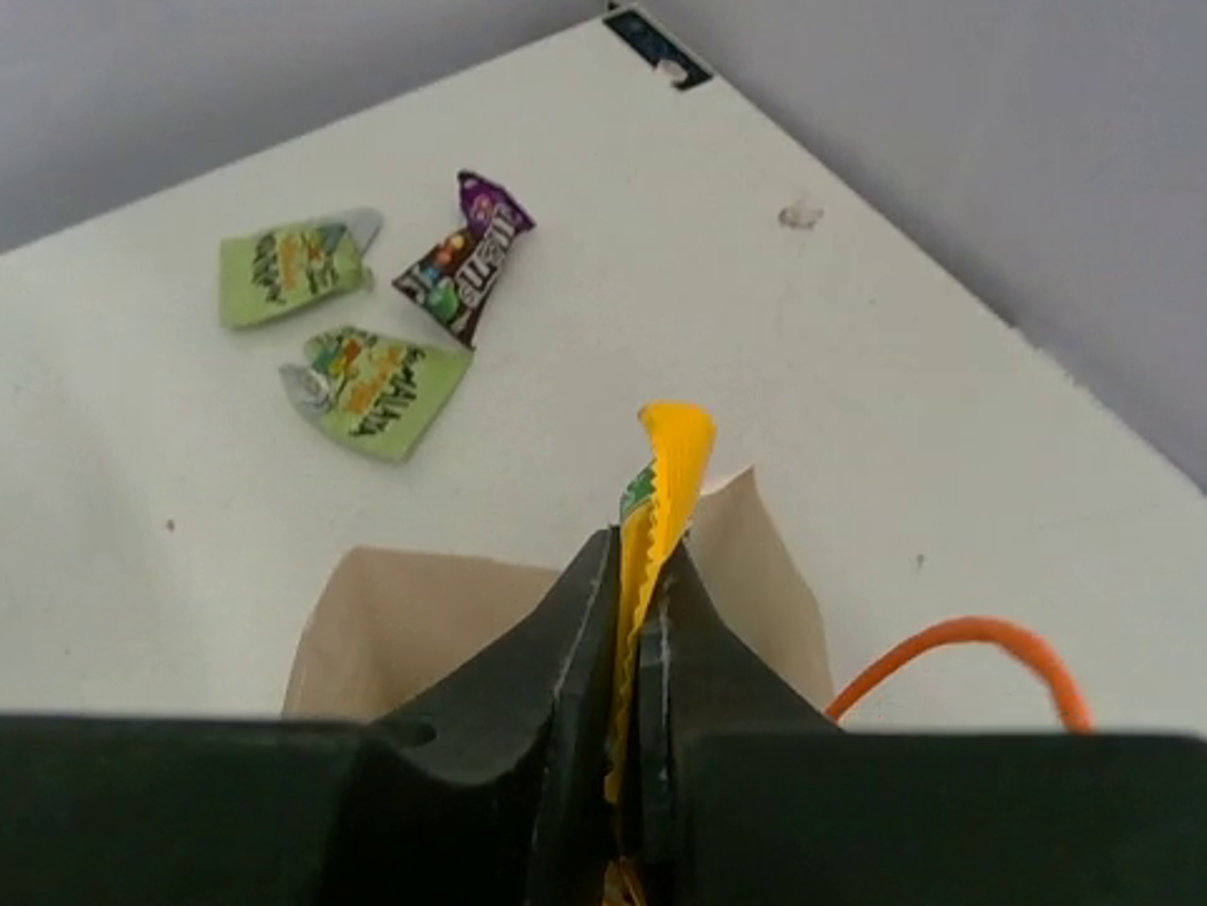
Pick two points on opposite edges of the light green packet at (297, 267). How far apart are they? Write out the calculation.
Real size ≈ 9.2 cm
Edge pixels: (223, 287), (366, 249)
Size in the image = √((366 - 223)² + (287 - 249)²) = 148 px
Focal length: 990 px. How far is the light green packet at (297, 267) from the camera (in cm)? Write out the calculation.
Distance = focal length · real size / size in the image = 990 · 9.2 / 148 = 61.5 cm
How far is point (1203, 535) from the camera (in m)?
0.563
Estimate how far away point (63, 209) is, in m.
0.682
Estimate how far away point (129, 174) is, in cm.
69.4
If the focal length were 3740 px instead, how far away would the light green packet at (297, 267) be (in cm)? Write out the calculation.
Distance = focal length · real size / size in the image = 3740 · 9.2 / 148 = 232.5 cm
